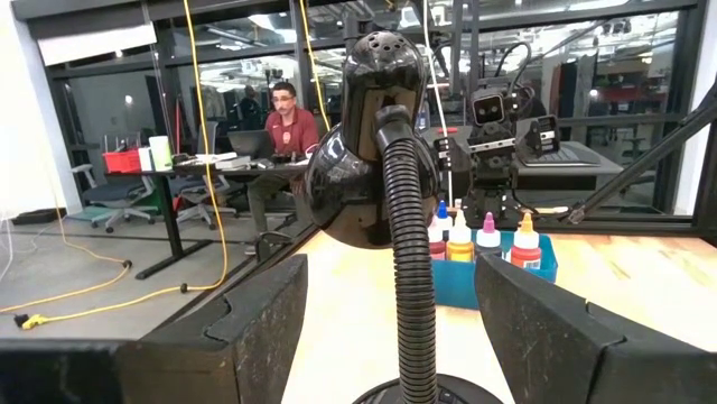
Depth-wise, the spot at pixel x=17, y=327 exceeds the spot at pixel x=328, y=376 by 1701 mm.
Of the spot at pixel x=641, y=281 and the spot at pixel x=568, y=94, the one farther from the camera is the spot at pixel x=568, y=94.
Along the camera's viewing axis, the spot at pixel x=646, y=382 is 50 mm out.
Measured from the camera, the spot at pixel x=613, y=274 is 526 mm away.
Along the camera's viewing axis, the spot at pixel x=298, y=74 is 3490 mm out.
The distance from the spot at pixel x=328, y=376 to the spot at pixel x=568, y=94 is 3765 mm.
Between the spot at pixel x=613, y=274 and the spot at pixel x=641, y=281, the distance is 34 mm.
